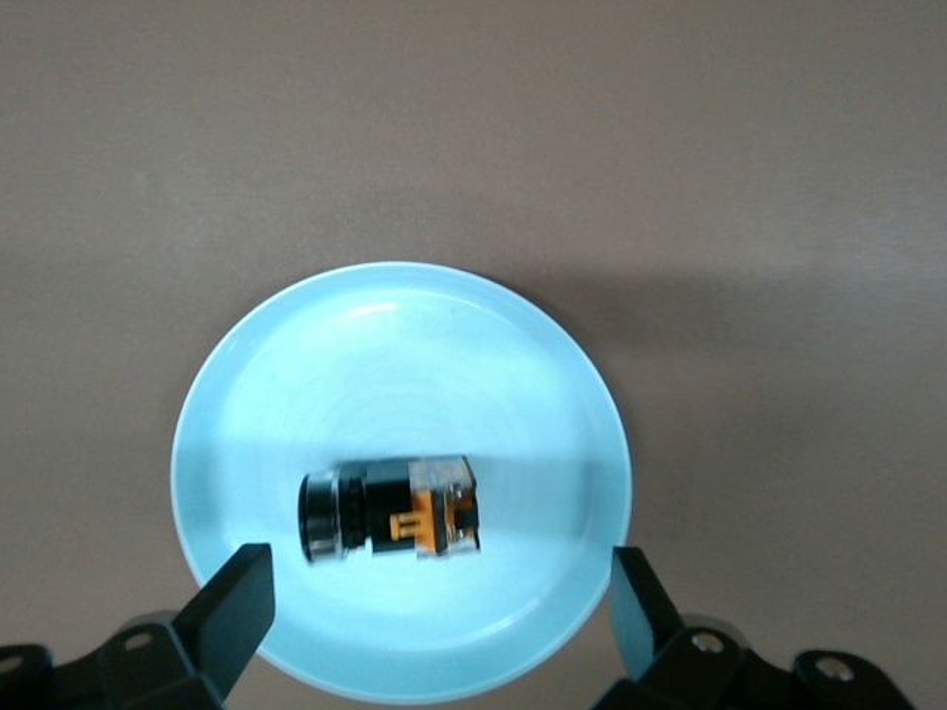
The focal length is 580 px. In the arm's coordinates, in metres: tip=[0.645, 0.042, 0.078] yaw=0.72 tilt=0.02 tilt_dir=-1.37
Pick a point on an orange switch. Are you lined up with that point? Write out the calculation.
Orange switch: pixel (392, 511)
Spot straight below the gripper: (452, 512)
Error right in the image ~ -0.023 m
Error up in the image ~ 0.001 m
Image right, in the arm's axes = (cos(yaw), sin(yaw)) = (cos(0.72), sin(0.72)) = (0.752, 0.659)
Image up, in the arm's axes = (-sin(yaw), cos(yaw)) = (-0.659, 0.752)
Move = error right * image right + error up * image up = -0.023 * (0.752, 0.659) + 0.001 * (-0.659, 0.752) = (-0.018, -0.014) m
Target = tip + move = (0.645, 0.042) + (-0.018, -0.014) = (0.627, 0.028) m
Length of the move = sqrt((-0.018)**2 + (-0.014)**2) = 0.023 m
Lined up (within 0.02 m)? 0.023 >= 0.02, so no
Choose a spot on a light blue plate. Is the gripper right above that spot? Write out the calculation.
Light blue plate: pixel (209, 401)
Spot straight below the gripper: (452, 512)
Error right in the image ~ -0.096 m
Error up in the image ~ 0.042 m
Image right, in the arm's axes = (cos(yaw), sin(yaw)) = (cos(0.72), sin(0.72)) = (0.752, 0.659)
Image up, in the arm's axes = (-sin(yaw), cos(yaw)) = (-0.659, 0.752)
Move = error right * image right + error up * image up = -0.096 * (0.752, 0.659) + 0.042 * (-0.659, 0.752) = (-0.100, -0.032) m
Target = tip + move = (0.645, 0.042) + (-0.100, -0.032) = (0.545, 0.010) m
Length of the move = sqrt((-0.100)**2 + (-0.032)**2) = 0.105 m
Lined up (within 0.02 m)? 0.105 >= 0.02, so no
